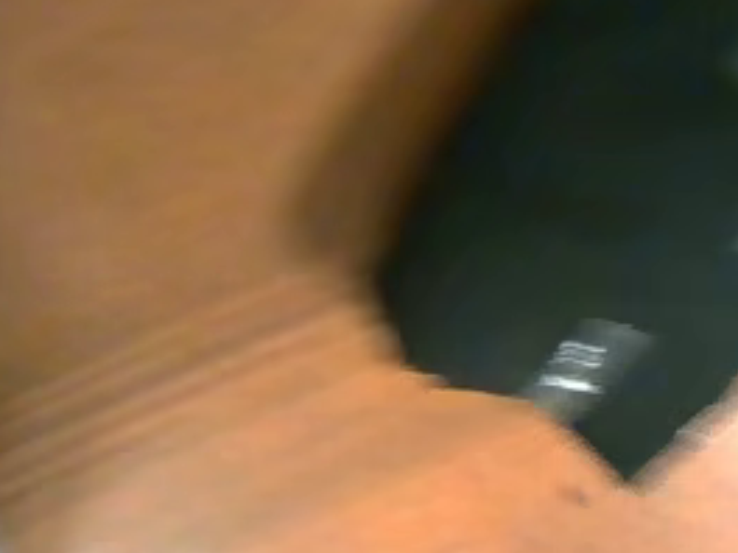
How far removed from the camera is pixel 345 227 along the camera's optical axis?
327 mm

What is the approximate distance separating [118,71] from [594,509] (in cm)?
23.9

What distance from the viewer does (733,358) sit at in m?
0.274

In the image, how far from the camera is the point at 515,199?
271mm

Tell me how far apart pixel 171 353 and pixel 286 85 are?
0.111m

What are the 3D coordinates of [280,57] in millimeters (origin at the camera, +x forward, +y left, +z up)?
(312, 30, 76)

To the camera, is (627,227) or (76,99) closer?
(627,227)

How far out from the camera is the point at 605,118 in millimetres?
261

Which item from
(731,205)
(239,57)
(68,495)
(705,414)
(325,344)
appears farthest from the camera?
(68,495)

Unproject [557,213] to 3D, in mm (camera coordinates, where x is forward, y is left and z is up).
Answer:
(269, -56, 19)

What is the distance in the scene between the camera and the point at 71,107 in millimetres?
324

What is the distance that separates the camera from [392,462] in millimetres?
350

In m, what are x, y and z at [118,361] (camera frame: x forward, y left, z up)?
(0.349, 0.095, -0.032)

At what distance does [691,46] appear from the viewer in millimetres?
251

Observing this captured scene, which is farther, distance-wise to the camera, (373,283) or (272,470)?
(272,470)

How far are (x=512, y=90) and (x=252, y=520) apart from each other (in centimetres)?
19.9

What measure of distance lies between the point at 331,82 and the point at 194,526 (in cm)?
18.3

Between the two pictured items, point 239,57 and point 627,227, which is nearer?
point 627,227

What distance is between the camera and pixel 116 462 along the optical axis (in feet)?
1.185

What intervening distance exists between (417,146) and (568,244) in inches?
2.86

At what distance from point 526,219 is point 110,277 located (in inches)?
6.31

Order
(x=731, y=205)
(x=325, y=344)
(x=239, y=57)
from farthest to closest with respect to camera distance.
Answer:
(x=325, y=344) > (x=239, y=57) > (x=731, y=205)

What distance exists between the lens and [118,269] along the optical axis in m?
0.339
